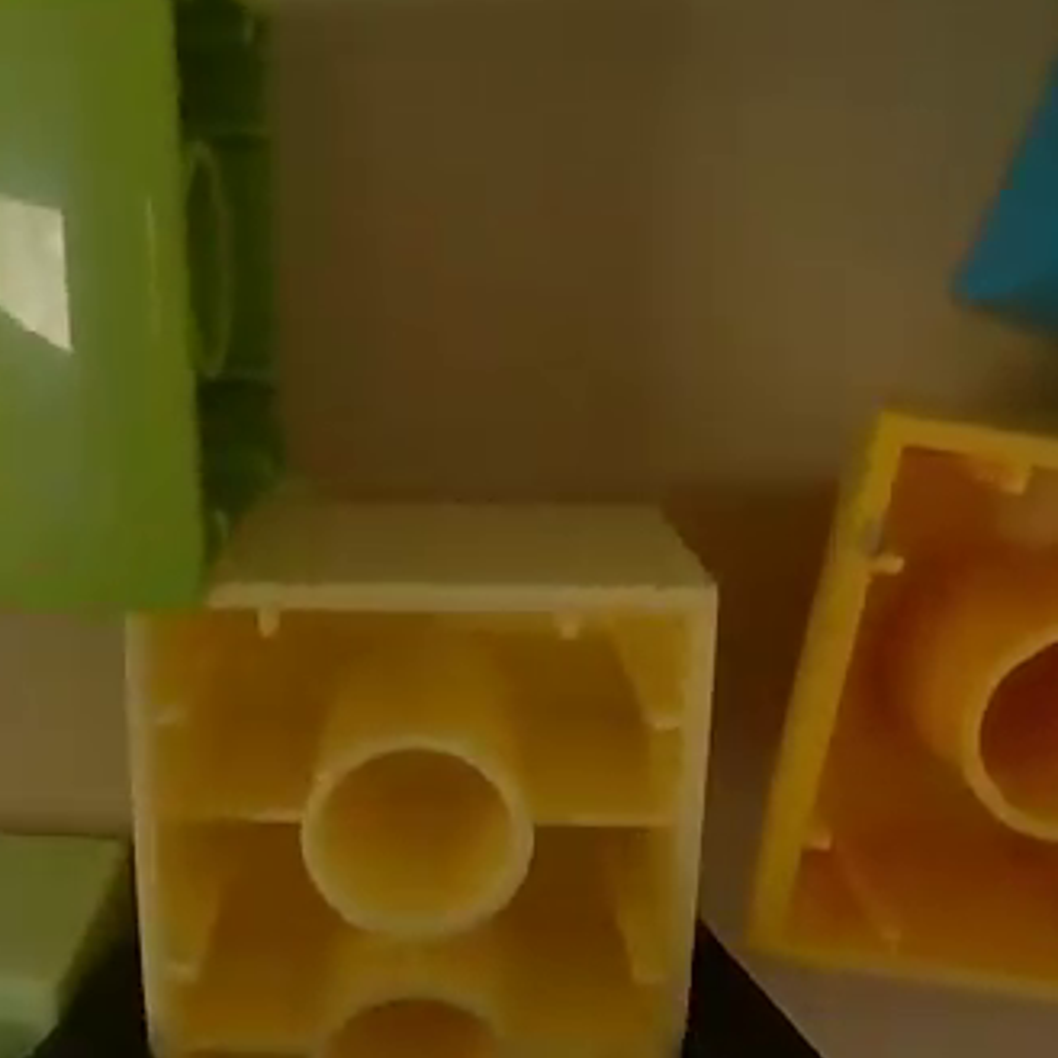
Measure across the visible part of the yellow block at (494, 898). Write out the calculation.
True size ≈ 3.2 cm
Endpoints: (139, 898), (693, 898)
Size in pixels = 693 − 139 = 554 px
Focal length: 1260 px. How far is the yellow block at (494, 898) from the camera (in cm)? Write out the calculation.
Distance from the camera = focal length × true size ÷ size in pixels = 1260 × 3.2 ÷ 554 = 7.3 cm
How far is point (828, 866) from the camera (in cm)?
8.6
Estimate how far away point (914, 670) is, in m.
0.083
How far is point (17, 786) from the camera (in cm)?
10.2
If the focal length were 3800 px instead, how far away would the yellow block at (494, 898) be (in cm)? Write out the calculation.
Distance from the camera = focal length × true size ÷ size in pixels = 3800 × 3.2 ÷ 554 = 21.9 cm
